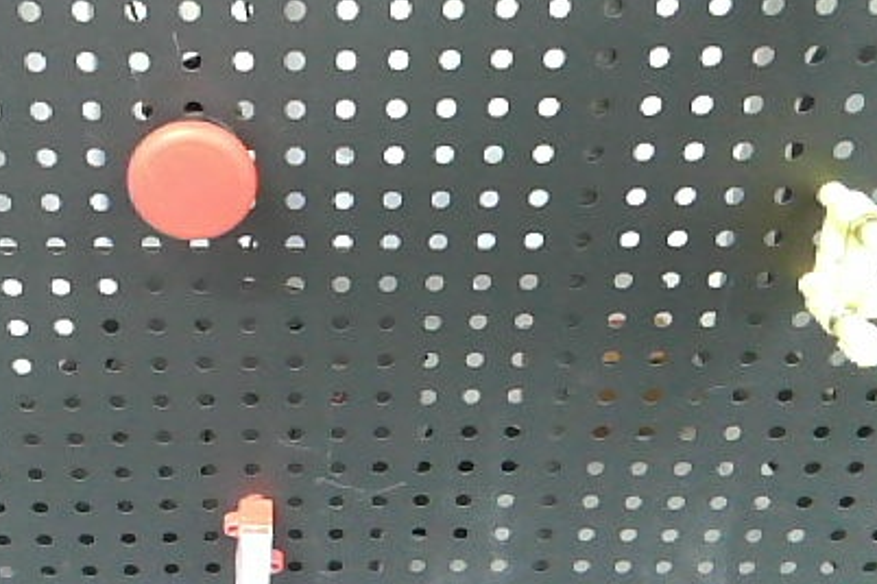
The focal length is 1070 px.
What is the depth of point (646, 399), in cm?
38.6
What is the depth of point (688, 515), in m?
0.407
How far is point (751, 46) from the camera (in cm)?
32.8
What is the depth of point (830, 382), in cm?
38.3
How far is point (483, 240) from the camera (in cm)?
35.5
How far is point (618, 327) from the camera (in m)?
0.371
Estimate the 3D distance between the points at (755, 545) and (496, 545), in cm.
9.9
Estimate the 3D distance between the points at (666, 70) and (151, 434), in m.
0.214
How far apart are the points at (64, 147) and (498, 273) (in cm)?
14.9
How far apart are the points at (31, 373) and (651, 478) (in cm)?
23.0
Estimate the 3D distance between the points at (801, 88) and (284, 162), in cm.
16.2
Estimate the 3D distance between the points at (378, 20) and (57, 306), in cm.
14.3
